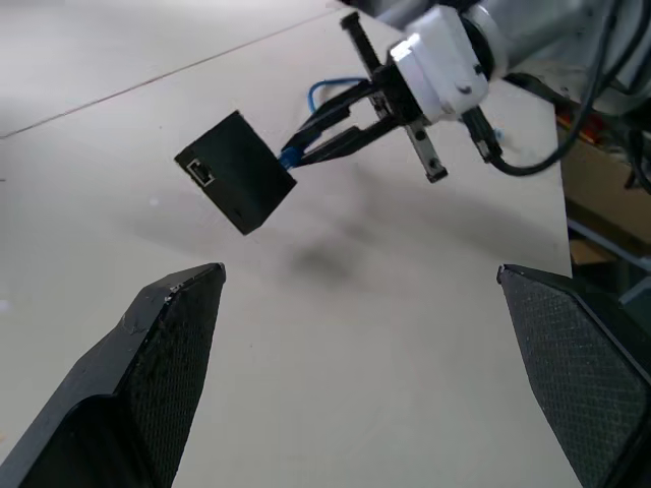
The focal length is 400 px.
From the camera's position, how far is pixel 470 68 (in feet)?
0.656

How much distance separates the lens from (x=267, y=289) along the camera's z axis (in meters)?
0.232

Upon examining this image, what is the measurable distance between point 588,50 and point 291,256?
0.222m

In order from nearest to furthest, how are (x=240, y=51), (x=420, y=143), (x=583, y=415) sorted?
(x=583, y=415) < (x=420, y=143) < (x=240, y=51)

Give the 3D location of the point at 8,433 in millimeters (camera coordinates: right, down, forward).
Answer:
(-117, 70, 146)

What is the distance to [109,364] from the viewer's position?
2.37 inches

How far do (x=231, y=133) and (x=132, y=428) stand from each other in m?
0.164

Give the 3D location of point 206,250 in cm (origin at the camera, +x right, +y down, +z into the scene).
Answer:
(-7.0, 0.3, 23.7)

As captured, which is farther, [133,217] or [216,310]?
[133,217]

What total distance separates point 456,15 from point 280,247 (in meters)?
0.163

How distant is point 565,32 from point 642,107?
3.19 inches

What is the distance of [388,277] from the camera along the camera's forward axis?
0.836 ft

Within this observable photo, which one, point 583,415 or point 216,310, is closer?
point 583,415

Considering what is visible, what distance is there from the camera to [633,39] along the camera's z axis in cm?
23.2

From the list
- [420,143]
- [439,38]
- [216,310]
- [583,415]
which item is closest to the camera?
[583,415]

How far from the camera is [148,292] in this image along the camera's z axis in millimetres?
75

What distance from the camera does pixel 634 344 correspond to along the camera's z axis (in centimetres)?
6.2

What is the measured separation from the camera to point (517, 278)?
0.304 ft

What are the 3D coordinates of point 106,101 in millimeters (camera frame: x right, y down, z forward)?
(-173, -115, 313)

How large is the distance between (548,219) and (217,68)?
13.30 inches

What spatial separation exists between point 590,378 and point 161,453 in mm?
73

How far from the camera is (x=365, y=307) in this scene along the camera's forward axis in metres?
0.234

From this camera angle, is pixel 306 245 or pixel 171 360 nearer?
pixel 171 360
